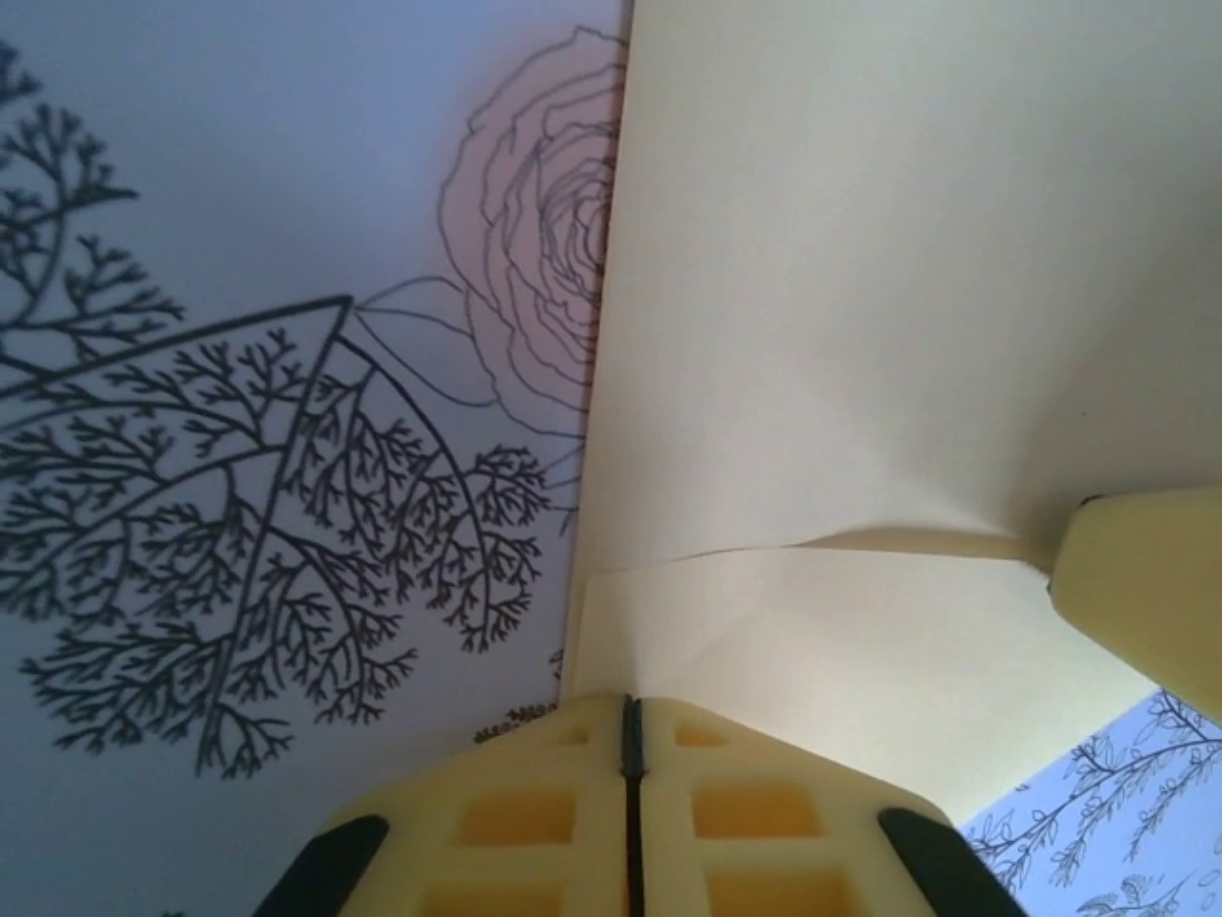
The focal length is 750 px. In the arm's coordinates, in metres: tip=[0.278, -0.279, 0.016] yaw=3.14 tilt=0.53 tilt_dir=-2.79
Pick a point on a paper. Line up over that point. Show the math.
Paper: at (846, 654)
Where the gripper would land: (625, 725)
Offset right in the image ≈ 0.036 m
Offset up in the image ≈ 0.000 m
Image right, in the arm's axes = (cos(yaw), sin(yaw)) = (cos(3.14), sin(3.14)) = (-1.000, 0.002)
Image up, in the arm's axes = (-sin(yaw), cos(yaw)) = (-0.002, -1.000)
Move = offset right * image right + offset up * image up = 0.036 * (-1.000, 0.002) + 0.000 * (-0.002, -1.000) = (-0.036, 0.000) m
New position = tip + move = (0.278, -0.279) + (-0.036, 0.000) = (0.242, -0.279) m
Length of the move = sqrt((-0.036)^2 + 0.000^2) = 0.036 m
Lined up before the move (within 0.02 m)? 0.036 >= 0.02, so no
